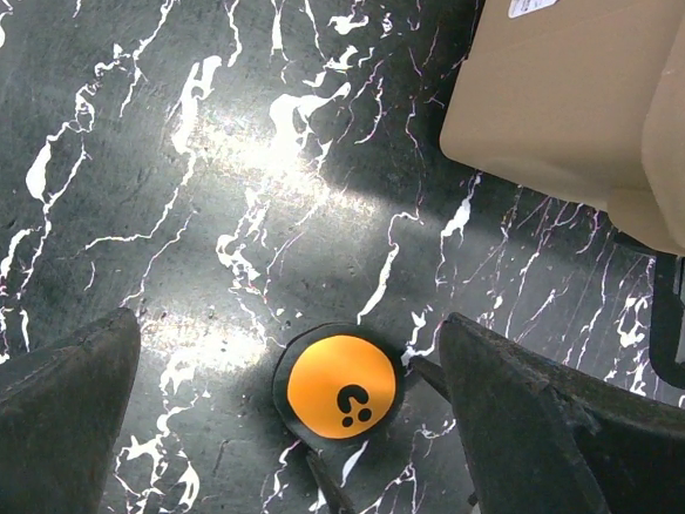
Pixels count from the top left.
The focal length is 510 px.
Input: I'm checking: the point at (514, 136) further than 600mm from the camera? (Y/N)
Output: N
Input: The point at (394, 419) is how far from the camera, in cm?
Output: approx. 34.2cm
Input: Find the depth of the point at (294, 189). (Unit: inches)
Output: approx. 11.2in
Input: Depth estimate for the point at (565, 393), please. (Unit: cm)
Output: approx. 8.9cm
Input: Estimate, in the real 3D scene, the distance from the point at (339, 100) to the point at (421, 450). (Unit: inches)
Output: approx. 9.4in
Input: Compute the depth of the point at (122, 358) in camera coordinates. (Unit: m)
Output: approx. 0.131m
